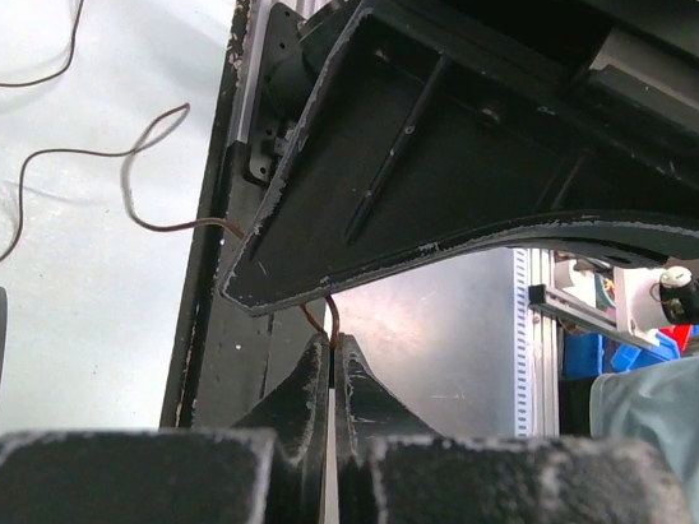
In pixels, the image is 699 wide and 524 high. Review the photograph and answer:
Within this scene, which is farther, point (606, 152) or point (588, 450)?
point (606, 152)

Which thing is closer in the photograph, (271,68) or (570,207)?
(570,207)

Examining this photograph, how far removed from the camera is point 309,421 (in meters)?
0.08

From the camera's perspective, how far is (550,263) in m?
0.82

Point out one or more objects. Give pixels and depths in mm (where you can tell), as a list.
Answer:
- table [117,305]: 363 mm
- thin brown cable [181,227]

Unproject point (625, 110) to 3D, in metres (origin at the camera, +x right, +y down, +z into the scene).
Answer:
(0.056, -0.031, 0.103)

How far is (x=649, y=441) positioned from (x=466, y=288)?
514mm

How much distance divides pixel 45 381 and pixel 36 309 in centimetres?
4.9

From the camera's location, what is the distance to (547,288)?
2.461 feet

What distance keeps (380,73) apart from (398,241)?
41mm

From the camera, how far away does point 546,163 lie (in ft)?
0.39

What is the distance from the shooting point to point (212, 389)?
397 millimetres

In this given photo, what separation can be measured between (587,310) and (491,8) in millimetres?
814

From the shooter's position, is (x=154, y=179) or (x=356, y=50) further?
(x=154, y=179)

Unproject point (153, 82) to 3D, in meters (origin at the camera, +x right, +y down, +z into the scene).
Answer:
(-0.164, -0.150, 0.417)

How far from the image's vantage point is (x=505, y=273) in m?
0.72

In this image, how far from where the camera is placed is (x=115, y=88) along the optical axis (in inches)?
15.52

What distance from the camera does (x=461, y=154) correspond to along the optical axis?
0.396 feet
